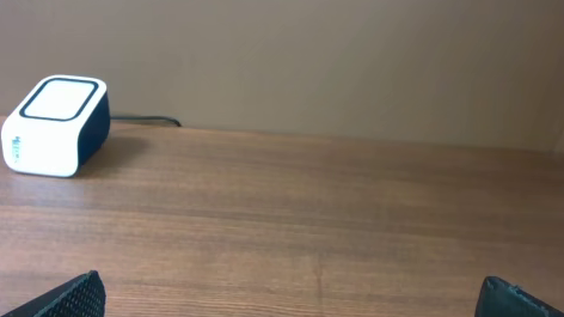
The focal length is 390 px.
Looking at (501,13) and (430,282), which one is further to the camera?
(501,13)

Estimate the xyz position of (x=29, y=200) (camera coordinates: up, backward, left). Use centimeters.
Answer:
(-4.5, -42.1, 27.2)

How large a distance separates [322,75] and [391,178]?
0.621ft

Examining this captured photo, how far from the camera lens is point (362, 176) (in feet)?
1.76

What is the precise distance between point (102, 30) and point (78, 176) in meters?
0.22

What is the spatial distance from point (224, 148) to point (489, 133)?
446 mm

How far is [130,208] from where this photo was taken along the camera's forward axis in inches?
16.69

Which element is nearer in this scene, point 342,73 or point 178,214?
point 178,214

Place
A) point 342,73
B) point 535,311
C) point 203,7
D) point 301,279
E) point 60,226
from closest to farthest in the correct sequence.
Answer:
1. point 535,311
2. point 301,279
3. point 60,226
4. point 203,7
5. point 342,73

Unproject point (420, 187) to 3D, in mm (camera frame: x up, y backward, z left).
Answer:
(-39, -525, -188)

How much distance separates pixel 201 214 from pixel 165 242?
0.182 feet

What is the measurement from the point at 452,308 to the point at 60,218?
38.7cm

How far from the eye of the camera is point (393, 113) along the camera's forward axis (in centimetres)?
62.9

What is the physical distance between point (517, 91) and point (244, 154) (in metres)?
0.45

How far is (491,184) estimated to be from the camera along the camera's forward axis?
54.7 cm

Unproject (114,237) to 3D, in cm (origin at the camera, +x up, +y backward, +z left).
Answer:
(-7.6, -38.0, 16.3)

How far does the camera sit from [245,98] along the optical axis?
610mm

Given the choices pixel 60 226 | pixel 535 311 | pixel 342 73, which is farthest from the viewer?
pixel 342 73

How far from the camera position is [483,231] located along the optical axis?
0.45m

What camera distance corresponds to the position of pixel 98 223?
399mm

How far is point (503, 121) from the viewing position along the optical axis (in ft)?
2.10

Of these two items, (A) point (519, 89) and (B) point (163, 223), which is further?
(A) point (519, 89)

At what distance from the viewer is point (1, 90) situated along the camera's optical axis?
1.948 ft
